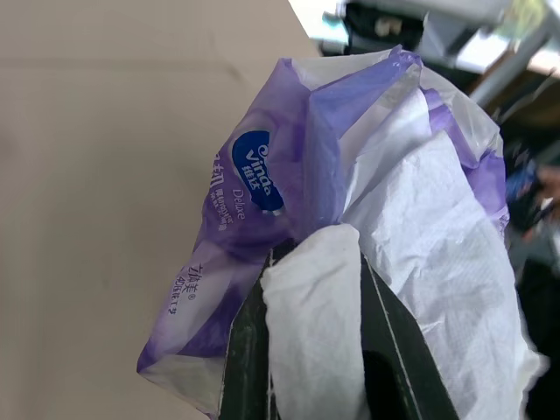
pixel of the purple plastic tissue pack	(324, 166)
